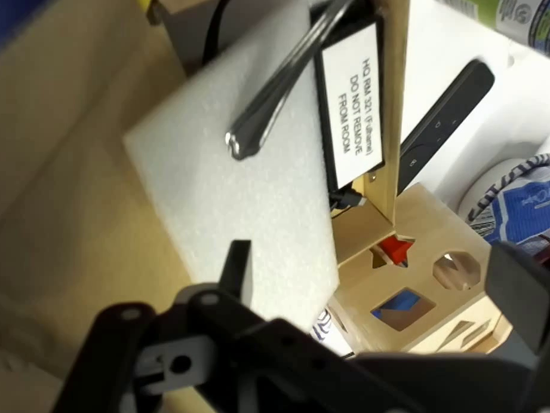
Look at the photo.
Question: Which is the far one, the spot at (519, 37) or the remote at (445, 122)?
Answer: remote at (445, 122)

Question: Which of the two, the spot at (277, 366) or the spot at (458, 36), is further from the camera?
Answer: spot at (458, 36)

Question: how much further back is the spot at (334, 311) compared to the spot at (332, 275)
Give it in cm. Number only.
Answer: 6.1

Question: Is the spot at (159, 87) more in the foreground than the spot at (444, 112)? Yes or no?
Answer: Yes.

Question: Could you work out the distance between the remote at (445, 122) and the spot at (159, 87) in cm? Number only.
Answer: 28.9

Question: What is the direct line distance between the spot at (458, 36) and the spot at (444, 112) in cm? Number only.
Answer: 6.6

